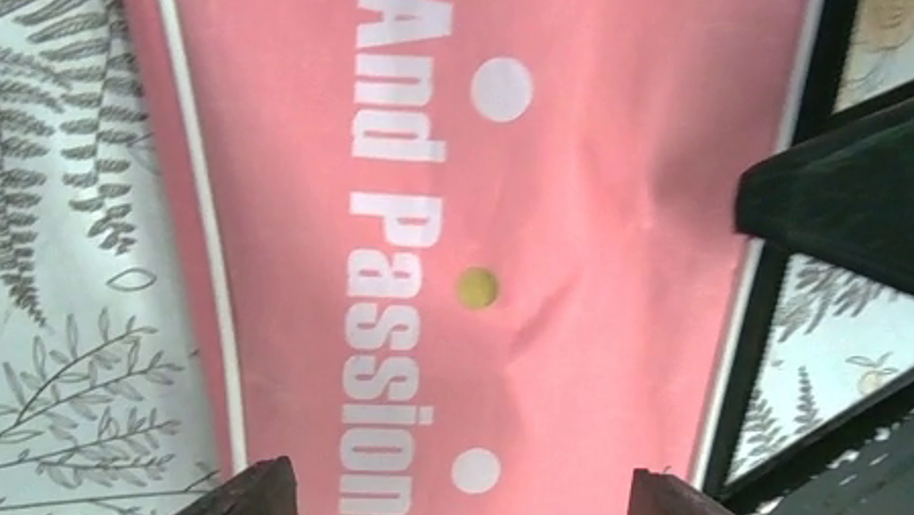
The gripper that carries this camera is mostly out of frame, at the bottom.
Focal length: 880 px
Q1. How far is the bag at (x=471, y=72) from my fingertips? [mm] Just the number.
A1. 83

